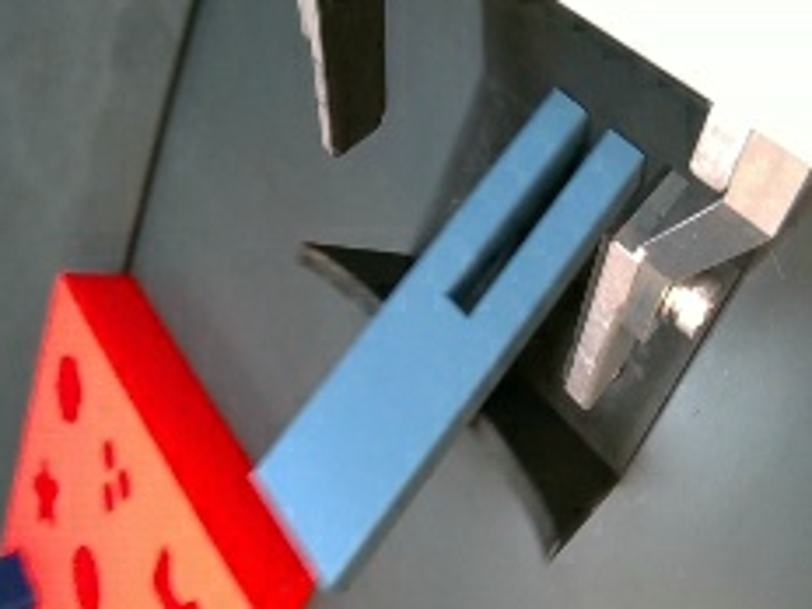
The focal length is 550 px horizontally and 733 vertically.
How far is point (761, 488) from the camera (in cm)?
19.2
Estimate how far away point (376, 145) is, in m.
0.277
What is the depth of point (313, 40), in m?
0.130
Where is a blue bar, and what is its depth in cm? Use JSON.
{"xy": [418, 376], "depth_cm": 17.8}
